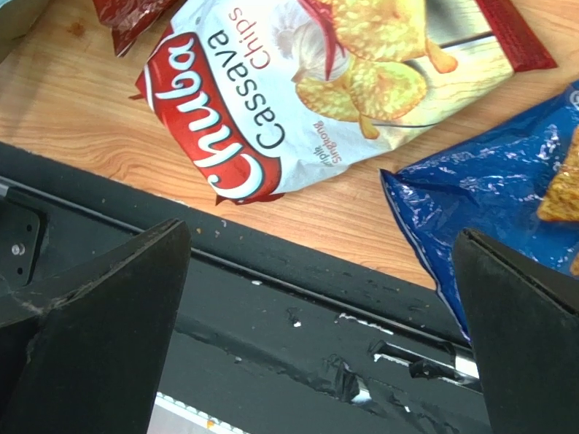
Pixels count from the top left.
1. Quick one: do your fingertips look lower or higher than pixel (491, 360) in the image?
higher
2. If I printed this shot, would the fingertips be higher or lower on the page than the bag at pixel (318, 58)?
lower
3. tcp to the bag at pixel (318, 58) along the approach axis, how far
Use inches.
6.9 in
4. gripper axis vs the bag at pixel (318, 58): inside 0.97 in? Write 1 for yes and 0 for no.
0
